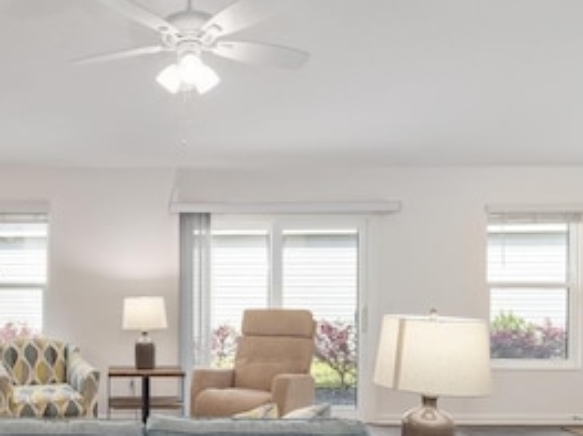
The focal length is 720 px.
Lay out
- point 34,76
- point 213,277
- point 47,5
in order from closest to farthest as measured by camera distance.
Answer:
point 47,5 → point 34,76 → point 213,277

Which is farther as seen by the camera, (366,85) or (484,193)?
(484,193)

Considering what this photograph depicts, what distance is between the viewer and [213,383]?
5.41 meters

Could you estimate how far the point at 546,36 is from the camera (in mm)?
4918

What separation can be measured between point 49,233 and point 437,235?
11.5ft

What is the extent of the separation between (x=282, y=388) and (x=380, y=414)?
6.45 feet

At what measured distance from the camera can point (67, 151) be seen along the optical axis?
19.6 ft

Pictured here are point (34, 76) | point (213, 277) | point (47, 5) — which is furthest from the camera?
point (213, 277)

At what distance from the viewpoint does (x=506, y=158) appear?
689cm

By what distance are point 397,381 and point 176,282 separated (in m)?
4.09

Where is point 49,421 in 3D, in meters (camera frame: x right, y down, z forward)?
(-0.68, 0.58, 1.93)

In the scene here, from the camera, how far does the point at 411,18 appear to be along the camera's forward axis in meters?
4.55

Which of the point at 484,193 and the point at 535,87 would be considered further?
the point at 484,193

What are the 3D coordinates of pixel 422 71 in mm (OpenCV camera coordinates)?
(817, -950, 5211)

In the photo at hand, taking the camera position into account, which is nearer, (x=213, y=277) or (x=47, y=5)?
(x=47, y=5)

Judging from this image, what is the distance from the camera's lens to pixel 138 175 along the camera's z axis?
647 cm

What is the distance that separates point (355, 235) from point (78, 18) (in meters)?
3.55

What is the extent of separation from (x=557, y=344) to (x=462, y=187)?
1676 millimetres

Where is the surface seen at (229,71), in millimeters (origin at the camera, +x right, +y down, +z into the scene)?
(-444, -985, 5040)

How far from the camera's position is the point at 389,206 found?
6.80 metres

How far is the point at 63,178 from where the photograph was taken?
6.32 metres

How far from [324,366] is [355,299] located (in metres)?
0.67

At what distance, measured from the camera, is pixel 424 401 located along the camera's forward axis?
8.89 ft
